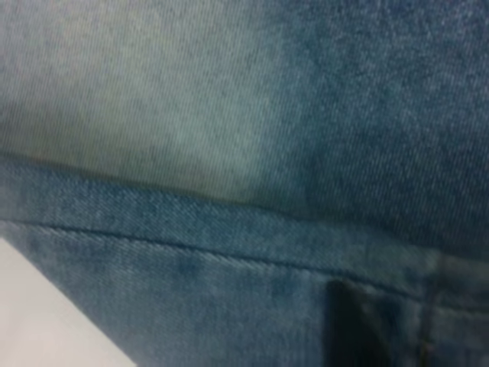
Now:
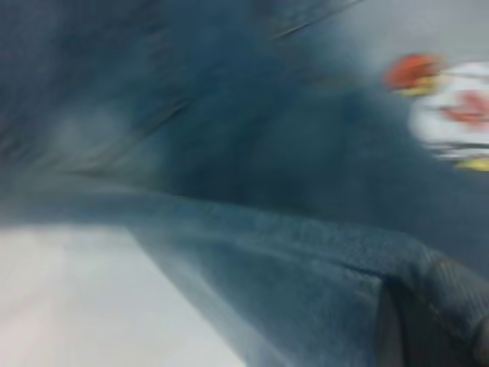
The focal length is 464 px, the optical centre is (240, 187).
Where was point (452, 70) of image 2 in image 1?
out of view
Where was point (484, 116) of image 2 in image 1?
out of view
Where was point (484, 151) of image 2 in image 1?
out of view
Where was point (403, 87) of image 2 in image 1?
out of view
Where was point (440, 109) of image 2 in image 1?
out of view
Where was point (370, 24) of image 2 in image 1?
out of view
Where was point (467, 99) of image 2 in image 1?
out of view
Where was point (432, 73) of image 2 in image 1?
out of view
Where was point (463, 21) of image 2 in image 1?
out of view
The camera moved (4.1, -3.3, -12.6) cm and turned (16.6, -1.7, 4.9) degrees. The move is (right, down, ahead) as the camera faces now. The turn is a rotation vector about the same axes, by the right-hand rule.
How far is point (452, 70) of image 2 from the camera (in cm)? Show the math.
Same point in image 1: out of view, so can't triangulate
Depth ≈ 27.3 cm
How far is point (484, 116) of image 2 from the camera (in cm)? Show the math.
Same point in image 1: out of view, so can't triangulate
Depth ≈ 26.5 cm
